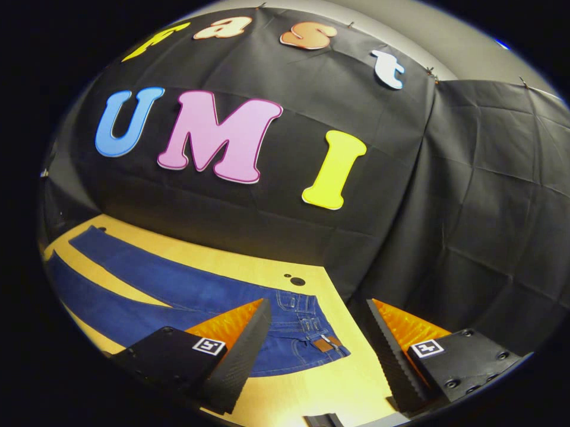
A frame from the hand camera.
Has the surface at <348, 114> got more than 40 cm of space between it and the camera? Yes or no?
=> yes
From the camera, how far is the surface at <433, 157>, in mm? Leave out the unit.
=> 672
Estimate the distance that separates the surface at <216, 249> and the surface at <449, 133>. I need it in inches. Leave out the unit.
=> 48.5
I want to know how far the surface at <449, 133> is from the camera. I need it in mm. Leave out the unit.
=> 584
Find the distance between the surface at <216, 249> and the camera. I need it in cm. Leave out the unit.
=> 73.5
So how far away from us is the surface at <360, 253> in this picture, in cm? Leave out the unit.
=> 83.3
